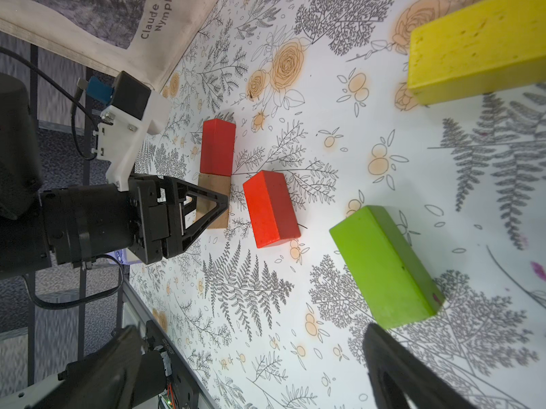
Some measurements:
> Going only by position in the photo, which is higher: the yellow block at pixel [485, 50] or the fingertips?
The yellow block at pixel [485, 50] is higher in the photo.
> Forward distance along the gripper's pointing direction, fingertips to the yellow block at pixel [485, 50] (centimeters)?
Looks like 5.8cm.
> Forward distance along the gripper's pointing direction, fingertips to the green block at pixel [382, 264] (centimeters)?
Looks like 4.0cm.
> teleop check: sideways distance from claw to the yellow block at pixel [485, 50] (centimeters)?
From here, 10.4cm to the right.
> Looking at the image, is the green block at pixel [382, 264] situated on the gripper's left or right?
Right, I think.
